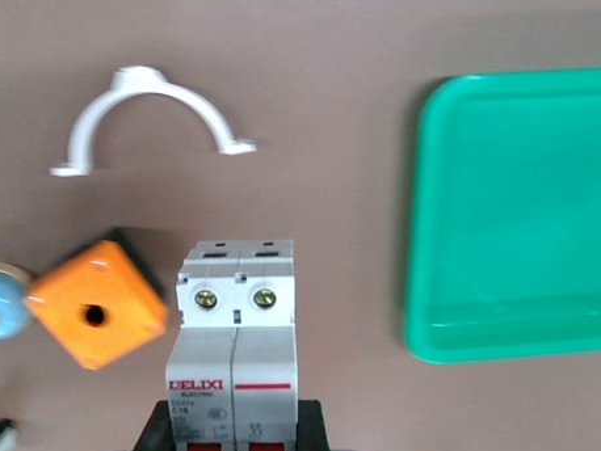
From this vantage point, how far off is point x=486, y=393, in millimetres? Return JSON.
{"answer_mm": 544}
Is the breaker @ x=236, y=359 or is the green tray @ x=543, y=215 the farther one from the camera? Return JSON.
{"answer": "green tray"}
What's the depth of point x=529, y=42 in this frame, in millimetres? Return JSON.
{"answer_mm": 412}
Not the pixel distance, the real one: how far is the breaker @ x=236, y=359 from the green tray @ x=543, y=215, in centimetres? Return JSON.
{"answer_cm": 41.0}
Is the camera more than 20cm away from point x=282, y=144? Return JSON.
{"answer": true}
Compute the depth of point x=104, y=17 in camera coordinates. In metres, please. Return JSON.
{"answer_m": 0.361}
